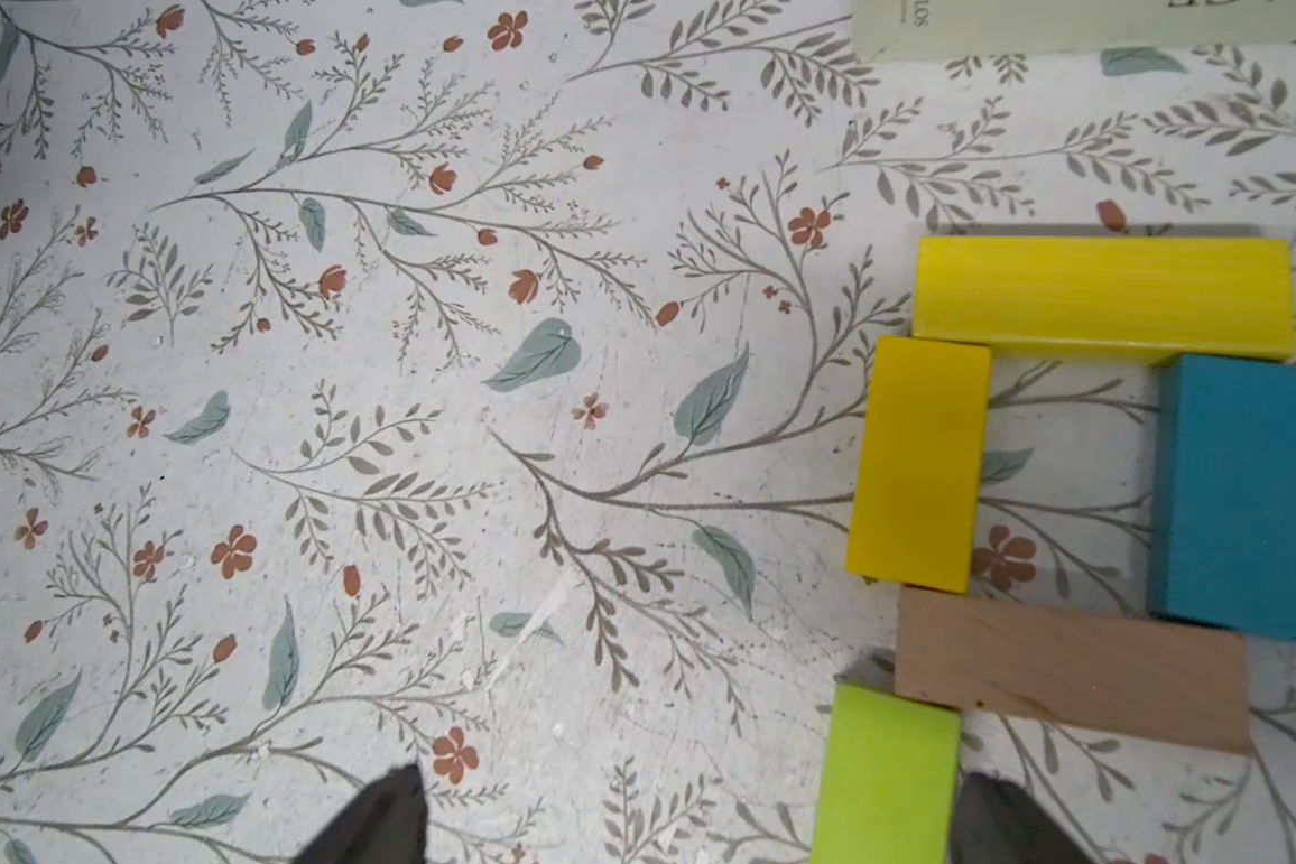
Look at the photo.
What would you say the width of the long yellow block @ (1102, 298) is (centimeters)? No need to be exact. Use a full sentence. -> From the image, the width of the long yellow block @ (1102, 298) is estimated at 3 centimeters.
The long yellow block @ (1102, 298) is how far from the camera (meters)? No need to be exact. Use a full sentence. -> Along the camera's viewing axis, the long yellow block @ (1102, 298) is 0.20 meters out.
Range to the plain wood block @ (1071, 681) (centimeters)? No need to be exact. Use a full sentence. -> From the viewpoint of this photo, the plain wood block @ (1071, 681) is 18 centimeters away.
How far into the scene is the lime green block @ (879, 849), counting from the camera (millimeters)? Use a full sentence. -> Measured from the camera, the lime green block @ (879, 849) is 175 millimeters away.
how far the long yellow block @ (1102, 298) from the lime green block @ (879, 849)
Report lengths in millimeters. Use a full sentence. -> The real-world distance between the long yellow block @ (1102, 298) and the lime green block @ (879, 849) is approximately 139 millimeters.
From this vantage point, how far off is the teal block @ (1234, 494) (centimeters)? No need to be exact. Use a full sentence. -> From the viewpoint of this photo, the teal block @ (1234, 494) is 18 centimeters away.
